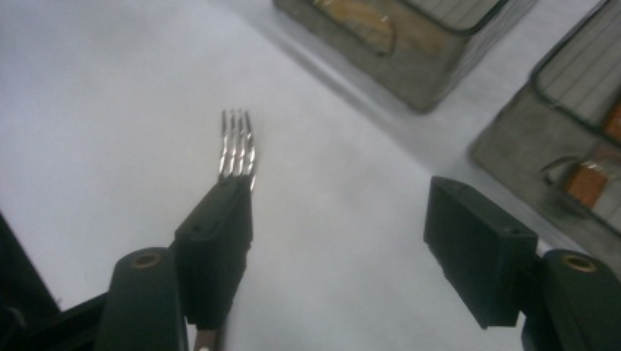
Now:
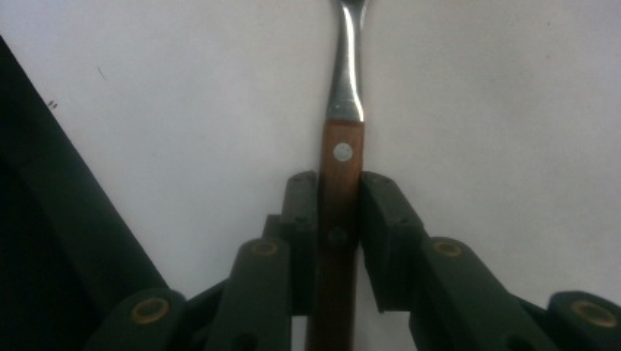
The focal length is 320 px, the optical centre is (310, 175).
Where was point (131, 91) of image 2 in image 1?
[101, 283]
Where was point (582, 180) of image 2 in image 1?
[363, 287]
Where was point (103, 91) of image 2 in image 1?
[86, 286]
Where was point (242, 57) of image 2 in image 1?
hidden
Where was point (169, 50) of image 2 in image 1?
[122, 255]
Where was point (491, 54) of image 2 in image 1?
[296, 223]
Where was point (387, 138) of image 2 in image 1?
[244, 283]
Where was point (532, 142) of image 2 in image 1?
[329, 269]
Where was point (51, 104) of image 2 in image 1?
[59, 300]
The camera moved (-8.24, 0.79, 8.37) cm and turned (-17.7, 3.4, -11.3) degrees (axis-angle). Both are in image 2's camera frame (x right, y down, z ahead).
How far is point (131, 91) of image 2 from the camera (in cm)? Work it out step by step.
Same point in image 1: (101, 283)
Lens distortion: small
With the camera's turn undone = (101, 283) rotated by (17.7, -3.4, 11.3) degrees = (73, 139)
Shift in x = 73 − 131 = -58 px
Pixels from centre = 73 − 310 = -237 px
Depth = (focal length × move right − pixels from centre × move ahead) ÷ shift = (320 × (-8.24) − (-237) × 8.37) ÷ (-58) = (-2636.8 − (-1983.69)) ÷ (-58) = -653.11 ÷ (-58) = 11.3 cm
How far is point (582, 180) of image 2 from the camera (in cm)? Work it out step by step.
Same point in image 1: (363, 287)
Lens distortion: small
With the camera's turn undone = (363, 287) rotated by (17.7, -3.4, 11.3) degrees = (329, 190)
Shift in x = 329 − 582 = -253 px
Pixels from centre = 329 − 310 = 19 px
Depth = (focal length × move right − pixels from centre × move ahead) ÷ shift = (320 × (-8.24) − 19 × 8.37) ÷ (-253) = (-2636.8 − 159.03) ÷ (-253) = -2795.83 ÷ (-253) = 11.1 cm
